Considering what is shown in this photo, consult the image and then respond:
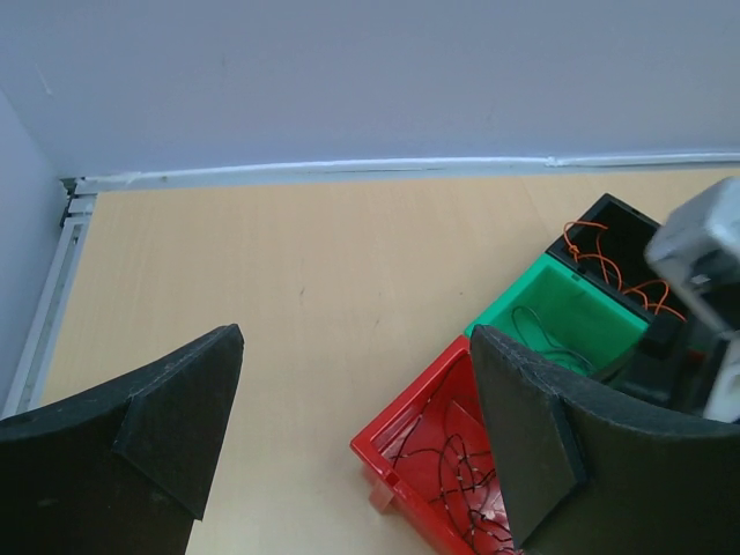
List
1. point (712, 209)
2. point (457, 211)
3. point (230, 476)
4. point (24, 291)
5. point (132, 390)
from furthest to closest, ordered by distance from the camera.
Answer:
point (457, 211)
point (24, 291)
point (230, 476)
point (712, 209)
point (132, 390)

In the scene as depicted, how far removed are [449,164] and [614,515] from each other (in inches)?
21.83

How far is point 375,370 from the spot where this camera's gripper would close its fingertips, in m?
0.26

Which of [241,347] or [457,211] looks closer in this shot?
[241,347]

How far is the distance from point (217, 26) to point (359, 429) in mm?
386

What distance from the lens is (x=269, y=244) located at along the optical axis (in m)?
0.48

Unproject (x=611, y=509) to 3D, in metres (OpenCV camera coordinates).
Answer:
(0.035, 0.033, 0.066)

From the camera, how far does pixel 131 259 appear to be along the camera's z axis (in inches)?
17.81

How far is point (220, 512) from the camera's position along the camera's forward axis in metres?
0.33

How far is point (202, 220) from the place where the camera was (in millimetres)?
490

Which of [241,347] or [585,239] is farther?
[585,239]

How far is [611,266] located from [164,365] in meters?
0.48

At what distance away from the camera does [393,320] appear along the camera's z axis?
1.428ft

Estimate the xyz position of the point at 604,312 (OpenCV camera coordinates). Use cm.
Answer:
(19.3, 2.4, 37.6)

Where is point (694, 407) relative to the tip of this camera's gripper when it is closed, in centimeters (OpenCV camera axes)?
(12.1, 2.8, 1.1)

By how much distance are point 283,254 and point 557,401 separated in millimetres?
410

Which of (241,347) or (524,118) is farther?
(524,118)

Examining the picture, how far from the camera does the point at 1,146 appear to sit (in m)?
0.42

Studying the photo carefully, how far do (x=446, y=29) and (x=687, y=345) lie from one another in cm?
39.4

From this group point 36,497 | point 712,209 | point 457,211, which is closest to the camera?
point 36,497

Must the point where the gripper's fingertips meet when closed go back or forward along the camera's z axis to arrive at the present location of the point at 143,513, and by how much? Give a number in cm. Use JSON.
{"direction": "back", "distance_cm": 6.1}

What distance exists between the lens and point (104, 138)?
49.4 centimetres

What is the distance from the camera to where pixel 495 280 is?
0.47 metres

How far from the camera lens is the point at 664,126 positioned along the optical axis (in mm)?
597

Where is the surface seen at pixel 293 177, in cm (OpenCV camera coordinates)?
(-9.7, -12.9, 54.8)

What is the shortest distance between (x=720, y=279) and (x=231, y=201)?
468 millimetres

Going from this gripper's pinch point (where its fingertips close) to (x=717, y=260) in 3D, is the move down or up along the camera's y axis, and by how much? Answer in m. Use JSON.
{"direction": "up", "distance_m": 0.023}
